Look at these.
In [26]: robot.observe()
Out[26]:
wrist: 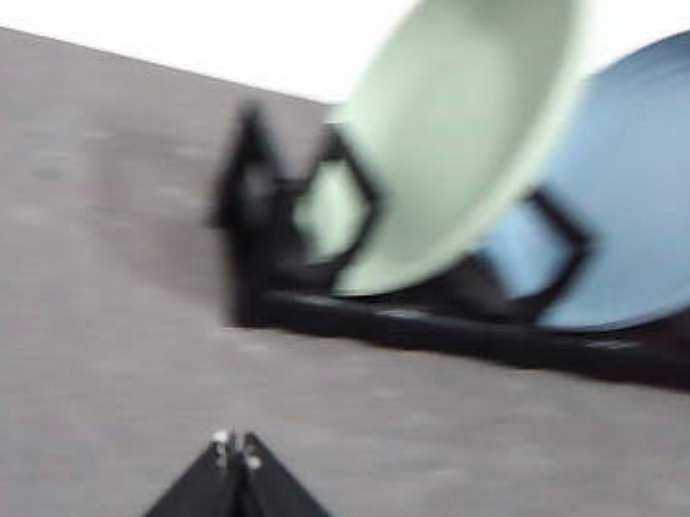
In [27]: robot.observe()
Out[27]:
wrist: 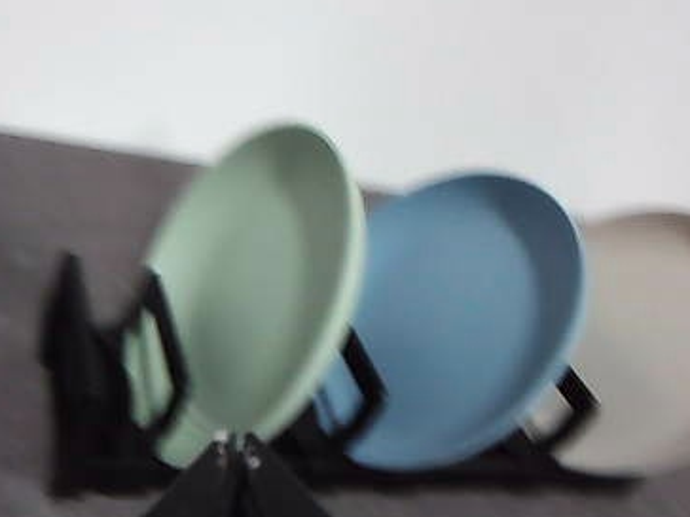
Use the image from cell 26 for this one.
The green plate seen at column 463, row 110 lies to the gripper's right.
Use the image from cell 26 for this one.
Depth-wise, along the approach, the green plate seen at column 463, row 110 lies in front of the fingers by 35.5 cm.
